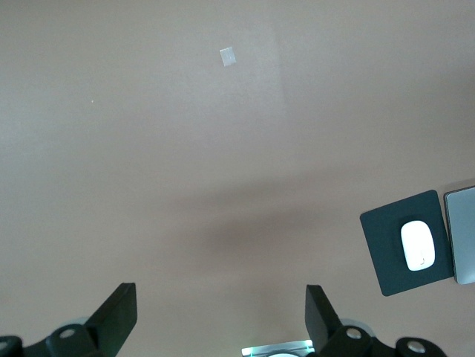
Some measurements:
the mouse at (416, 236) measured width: 6.0 centimeters
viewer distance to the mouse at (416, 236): 58.2 centimeters
